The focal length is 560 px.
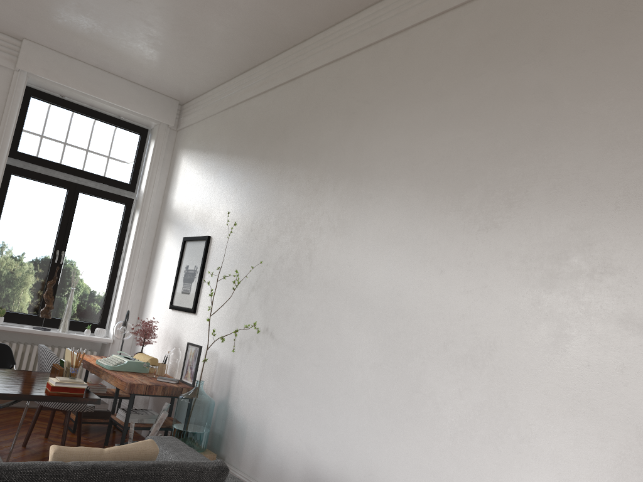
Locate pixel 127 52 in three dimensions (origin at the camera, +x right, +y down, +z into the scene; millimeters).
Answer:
(-2080, -2150, 5959)

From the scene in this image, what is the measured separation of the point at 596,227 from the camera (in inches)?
102

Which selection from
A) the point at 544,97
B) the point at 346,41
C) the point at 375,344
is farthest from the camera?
the point at 346,41

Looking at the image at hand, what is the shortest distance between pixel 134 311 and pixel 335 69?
4018mm

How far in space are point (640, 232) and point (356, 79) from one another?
8.40 feet

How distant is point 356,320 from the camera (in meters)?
3.75

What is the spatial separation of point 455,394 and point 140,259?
4.97 metres

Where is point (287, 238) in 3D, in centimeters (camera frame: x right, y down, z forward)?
(-28, -12, 463)

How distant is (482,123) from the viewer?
128 inches

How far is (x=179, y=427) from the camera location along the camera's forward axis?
4.52 meters

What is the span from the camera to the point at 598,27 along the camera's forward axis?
2808 millimetres

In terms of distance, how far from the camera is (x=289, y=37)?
5.07 metres

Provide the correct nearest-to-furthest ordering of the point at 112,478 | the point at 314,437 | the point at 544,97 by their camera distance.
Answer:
1. the point at 112,478
2. the point at 544,97
3. the point at 314,437

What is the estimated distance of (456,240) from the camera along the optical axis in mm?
3226

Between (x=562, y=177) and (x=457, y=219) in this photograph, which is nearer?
(x=562, y=177)

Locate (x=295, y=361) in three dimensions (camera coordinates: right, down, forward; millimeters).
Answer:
(-196, 818, 4186)

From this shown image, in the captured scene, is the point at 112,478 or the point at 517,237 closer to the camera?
the point at 112,478

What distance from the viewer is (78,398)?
3611 millimetres

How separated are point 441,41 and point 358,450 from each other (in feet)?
8.88

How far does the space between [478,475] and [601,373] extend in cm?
82

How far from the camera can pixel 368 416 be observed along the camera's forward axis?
347 cm

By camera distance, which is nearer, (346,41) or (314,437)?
(314,437)

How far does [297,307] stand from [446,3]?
240 cm
